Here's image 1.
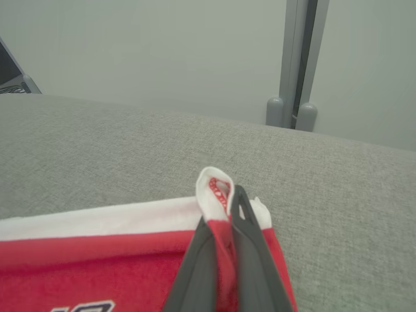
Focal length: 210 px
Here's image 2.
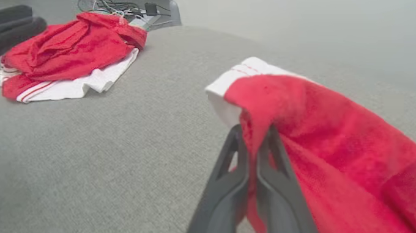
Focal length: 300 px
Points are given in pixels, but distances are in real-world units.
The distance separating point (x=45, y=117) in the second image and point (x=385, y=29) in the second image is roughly 661 millimeters.
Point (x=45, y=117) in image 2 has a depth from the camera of 392 millimeters.
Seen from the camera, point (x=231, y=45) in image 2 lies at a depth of 514 millimeters.
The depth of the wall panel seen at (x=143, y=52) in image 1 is 599 millimeters.
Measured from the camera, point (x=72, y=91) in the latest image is 426 millimeters away.
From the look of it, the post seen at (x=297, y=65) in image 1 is 448 millimeters from the camera.
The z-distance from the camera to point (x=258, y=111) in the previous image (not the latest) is 550 millimeters.
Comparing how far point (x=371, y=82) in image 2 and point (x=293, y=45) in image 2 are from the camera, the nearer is point (x=371, y=82) in image 2.
